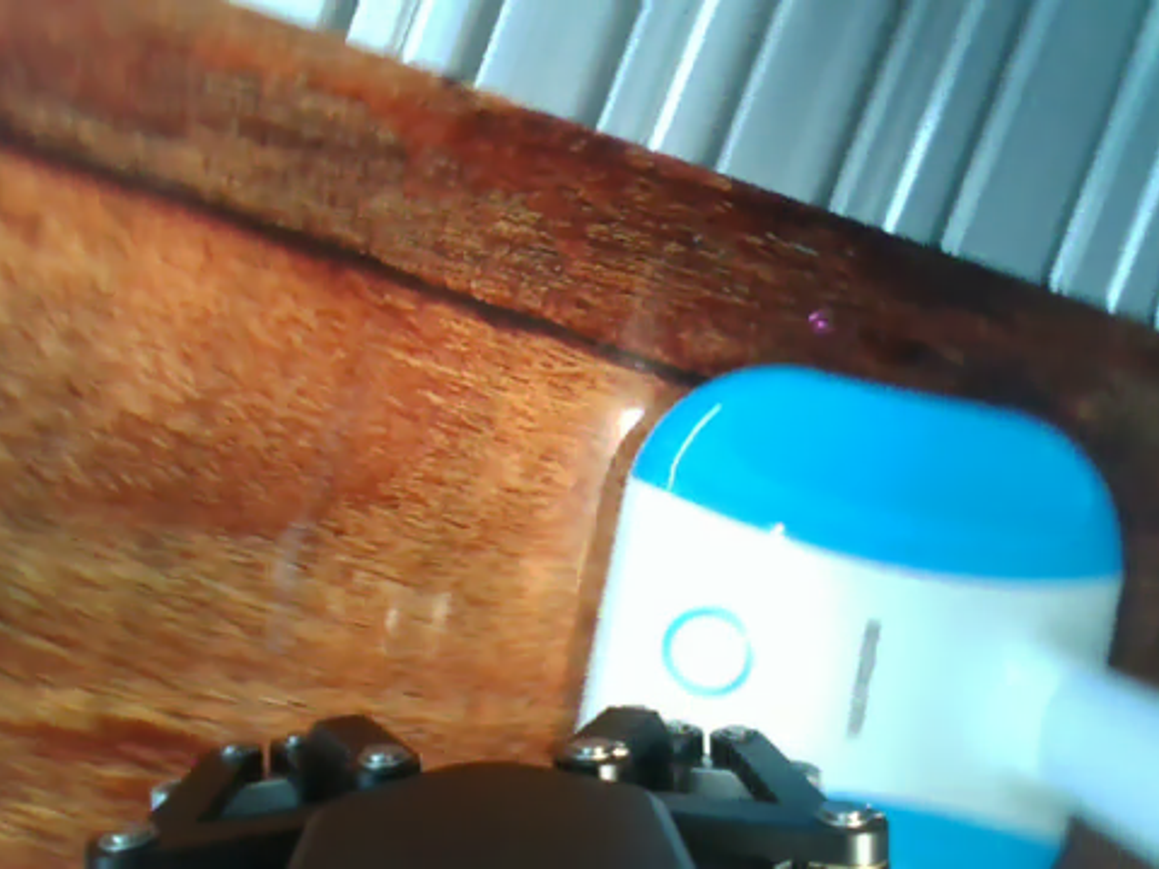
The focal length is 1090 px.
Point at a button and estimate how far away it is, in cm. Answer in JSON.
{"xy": [706, 650], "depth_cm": 31.8}
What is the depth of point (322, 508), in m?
0.336
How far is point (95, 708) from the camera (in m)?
0.333
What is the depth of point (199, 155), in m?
0.323
